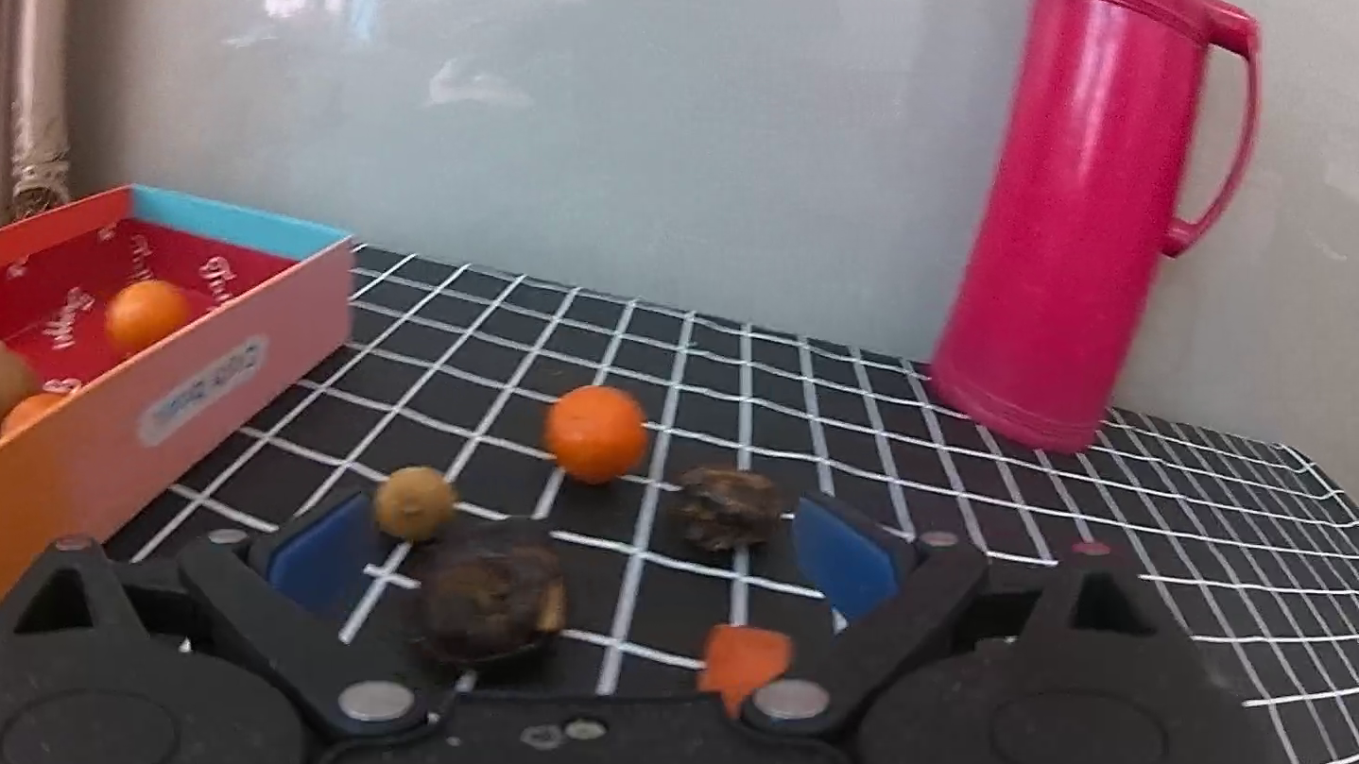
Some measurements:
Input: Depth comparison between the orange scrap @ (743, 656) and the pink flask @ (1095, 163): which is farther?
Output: the pink flask
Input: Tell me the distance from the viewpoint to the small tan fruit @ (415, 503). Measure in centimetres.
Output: 22 cm
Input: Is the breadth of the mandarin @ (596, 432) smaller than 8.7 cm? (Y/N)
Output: Y
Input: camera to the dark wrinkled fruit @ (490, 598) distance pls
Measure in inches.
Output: 7 in
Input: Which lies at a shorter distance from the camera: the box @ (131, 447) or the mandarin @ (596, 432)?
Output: the box
